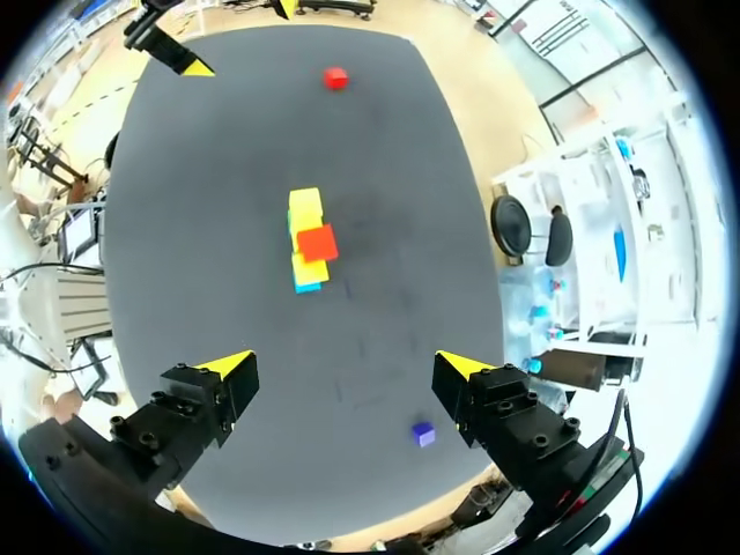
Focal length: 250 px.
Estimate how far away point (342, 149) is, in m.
0.348
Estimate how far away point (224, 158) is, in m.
0.298
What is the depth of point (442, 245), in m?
0.382
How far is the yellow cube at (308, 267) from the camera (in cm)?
24.2
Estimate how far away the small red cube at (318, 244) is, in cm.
21.6
